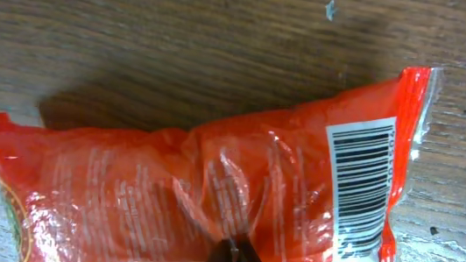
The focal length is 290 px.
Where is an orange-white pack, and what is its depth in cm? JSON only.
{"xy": [127, 197], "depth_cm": 9.4}
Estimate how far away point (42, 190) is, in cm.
9.9
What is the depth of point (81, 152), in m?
0.098
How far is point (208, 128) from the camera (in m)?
0.091
